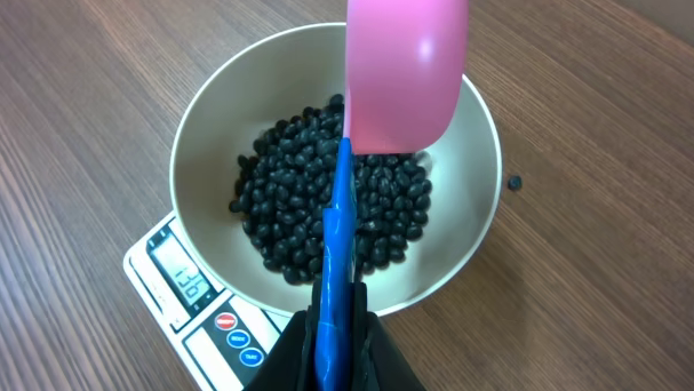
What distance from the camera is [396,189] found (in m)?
0.23

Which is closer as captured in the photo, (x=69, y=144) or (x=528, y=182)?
(x=528, y=182)

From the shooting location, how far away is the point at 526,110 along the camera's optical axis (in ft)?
1.02

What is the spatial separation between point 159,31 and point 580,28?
399mm

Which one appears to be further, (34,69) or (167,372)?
(34,69)

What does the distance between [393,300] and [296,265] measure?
0.07 metres

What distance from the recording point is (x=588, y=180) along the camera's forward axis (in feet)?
0.94

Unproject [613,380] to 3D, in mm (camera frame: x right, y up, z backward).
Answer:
(170, -118, -239)

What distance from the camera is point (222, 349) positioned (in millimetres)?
236

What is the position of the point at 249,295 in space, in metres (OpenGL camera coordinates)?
(-0.046, -0.047, -0.174)

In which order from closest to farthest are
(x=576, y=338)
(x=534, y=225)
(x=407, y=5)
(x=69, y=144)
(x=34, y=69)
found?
(x=407, y=5) → (x=576, y=338) → (x=534, y=225) → (x=69, y=144) → (x=34, y=69)

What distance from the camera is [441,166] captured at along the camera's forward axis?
0.786ft

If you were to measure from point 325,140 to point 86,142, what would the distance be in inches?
9.02

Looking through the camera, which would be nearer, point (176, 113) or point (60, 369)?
point (60, 369)

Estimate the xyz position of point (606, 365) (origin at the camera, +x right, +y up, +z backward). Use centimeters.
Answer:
(16.8, -11.0, -24.3)

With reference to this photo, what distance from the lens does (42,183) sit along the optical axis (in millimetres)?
303

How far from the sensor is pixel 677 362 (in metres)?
0.24

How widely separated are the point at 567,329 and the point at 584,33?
0.854ft

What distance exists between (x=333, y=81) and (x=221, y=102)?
0.250 ft

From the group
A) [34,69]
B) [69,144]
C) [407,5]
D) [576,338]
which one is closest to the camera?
[407,5]

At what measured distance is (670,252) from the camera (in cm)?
26.7

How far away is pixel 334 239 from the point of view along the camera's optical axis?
91 millimetres
